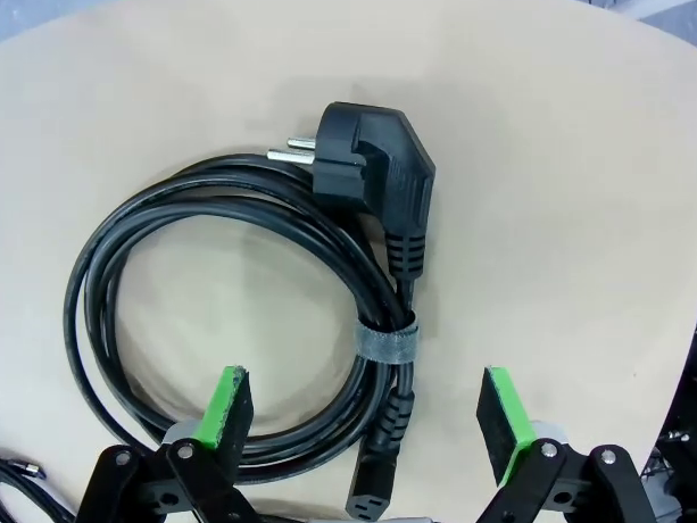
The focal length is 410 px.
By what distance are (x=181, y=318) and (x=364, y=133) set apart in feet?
0.364

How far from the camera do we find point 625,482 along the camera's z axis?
72 mm

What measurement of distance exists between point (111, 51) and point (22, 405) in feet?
0.694

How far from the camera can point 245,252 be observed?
16.1 cm

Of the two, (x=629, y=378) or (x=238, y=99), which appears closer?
(x=238, y=99)

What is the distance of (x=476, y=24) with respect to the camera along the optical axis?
0.137m

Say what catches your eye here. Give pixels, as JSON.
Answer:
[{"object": "power cord coil", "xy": [248, 321]}]

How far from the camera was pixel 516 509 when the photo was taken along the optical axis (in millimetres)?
70

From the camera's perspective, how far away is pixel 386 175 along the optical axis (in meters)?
0.126

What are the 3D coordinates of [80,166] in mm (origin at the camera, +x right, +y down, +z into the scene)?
(-119, -43, 152)

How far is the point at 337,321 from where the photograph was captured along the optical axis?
168mm

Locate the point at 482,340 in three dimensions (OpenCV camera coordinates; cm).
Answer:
(5.8, 3.4, 16.9)

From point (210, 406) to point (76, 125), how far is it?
136 mm

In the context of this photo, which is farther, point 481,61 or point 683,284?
point 683,284

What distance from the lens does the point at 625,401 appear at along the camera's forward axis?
179 mm

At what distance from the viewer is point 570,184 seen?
15.2cm

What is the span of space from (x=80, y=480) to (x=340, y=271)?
0.228m

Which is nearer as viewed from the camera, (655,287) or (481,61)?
(481,61)
